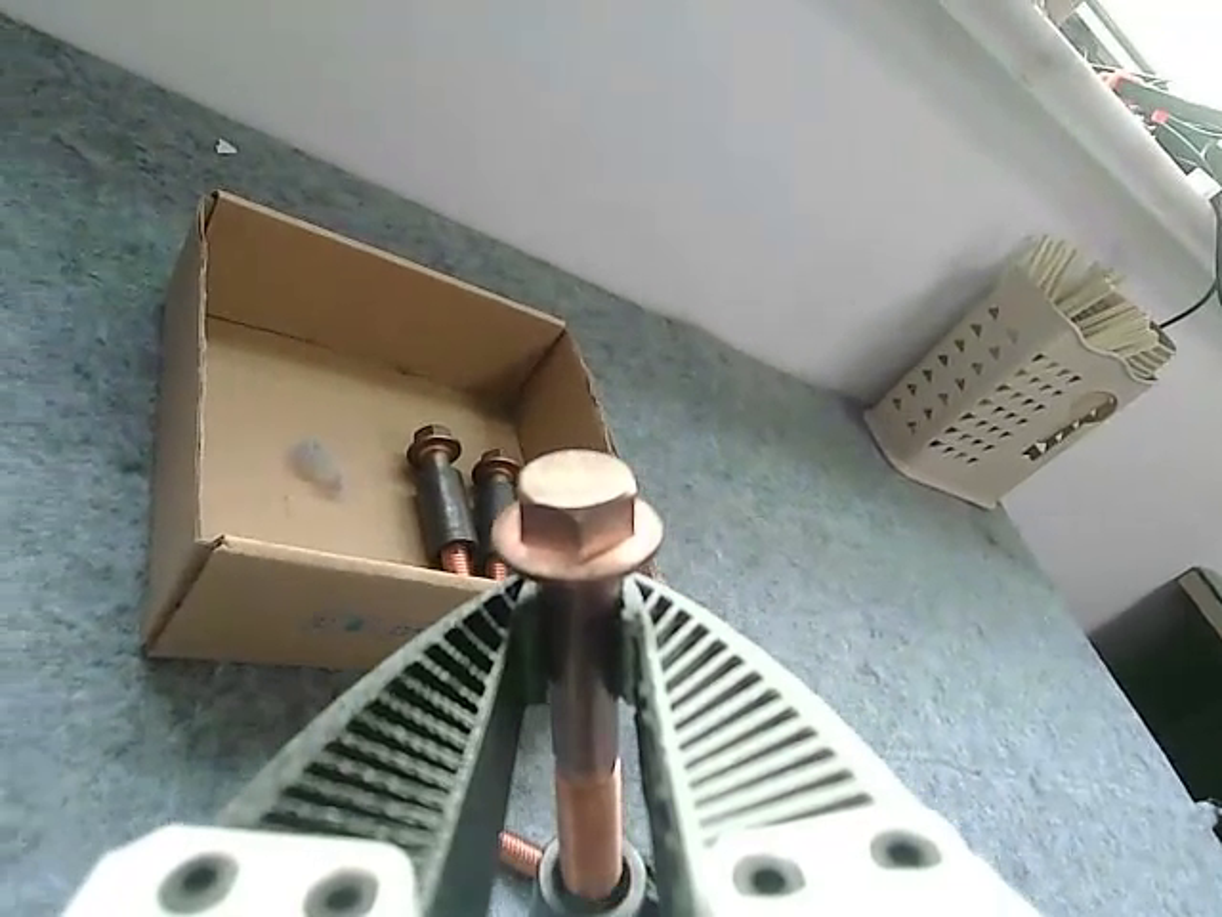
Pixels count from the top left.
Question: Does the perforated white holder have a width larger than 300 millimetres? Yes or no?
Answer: No.

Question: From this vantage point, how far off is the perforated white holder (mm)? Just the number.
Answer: 611

